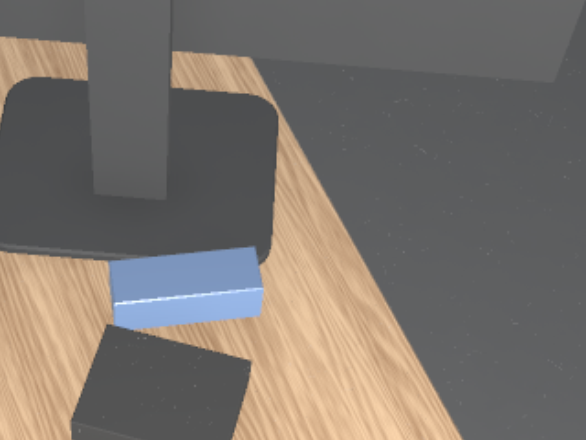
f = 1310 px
Point column 96, row 433 is at a depth of eighty-six centimetres.
The distance between the lens and point column 185, row 367 is eighty-nine centimetres.
Between point column 35, row 57 and point column 185, row 367, the distance is thirty-three centimetres.
Straight-line distance, point column 96, row 433 to point column 255, row 132: twenty-nine centimetres.
By my estimate, point column 321, row 143 is one hundred ninety-four centimetres from the camera.
From the lens, point column 255, row 132 is about one hundred four centimetres away.
